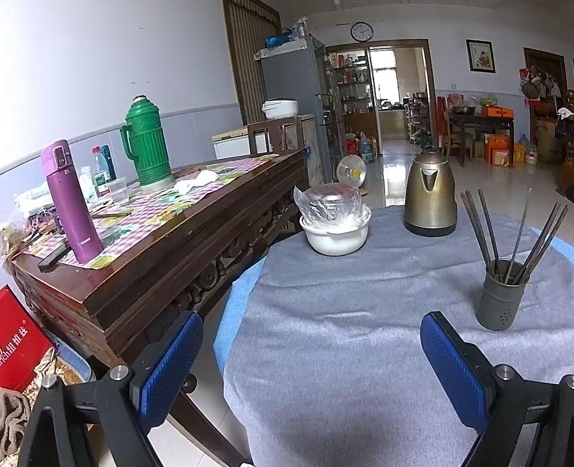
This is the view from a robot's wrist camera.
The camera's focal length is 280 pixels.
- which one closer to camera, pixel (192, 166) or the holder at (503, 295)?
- the holder at (503, 295)
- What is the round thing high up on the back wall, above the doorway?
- A wall clock.
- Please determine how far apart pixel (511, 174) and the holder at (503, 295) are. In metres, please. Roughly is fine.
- 3.6 m
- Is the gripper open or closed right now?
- It is open.
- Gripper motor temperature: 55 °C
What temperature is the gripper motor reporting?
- The gripper motor is reporting 55 °C.
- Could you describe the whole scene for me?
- This is a lived-in room with a table covered in a grey-blue cloth, holding a metal kettle, a white bowl with a plastic bag in it, and a dark cup of thin sticks. To the left is a dark carved wooden piece of furniture with a green flask and a purple bottle on top. Farther back are a tall grey cabinet, a doorway with shelves beyond it, and a cluttered table along the wall.
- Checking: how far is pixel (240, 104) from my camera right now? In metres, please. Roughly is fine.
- 2.5 m
